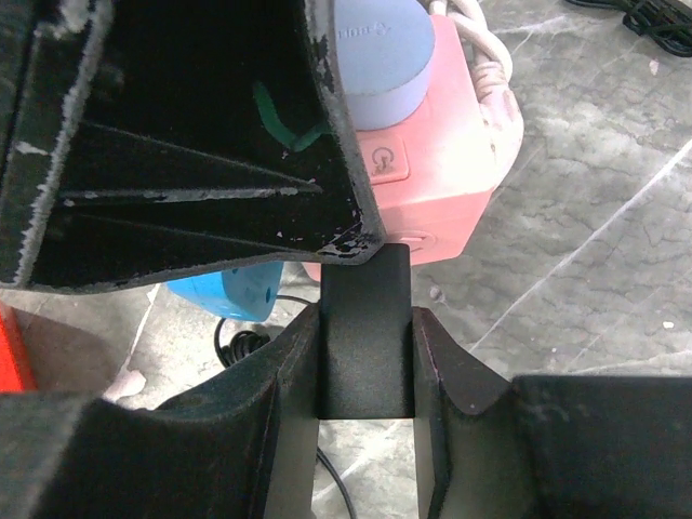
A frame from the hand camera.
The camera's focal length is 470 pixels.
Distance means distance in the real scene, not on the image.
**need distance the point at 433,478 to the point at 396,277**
approx. 6.3 cm

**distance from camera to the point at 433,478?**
approx. 7.4 cm

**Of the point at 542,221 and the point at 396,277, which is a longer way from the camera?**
the point at 542,221

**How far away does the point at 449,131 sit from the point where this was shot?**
approx. 12.2 cm

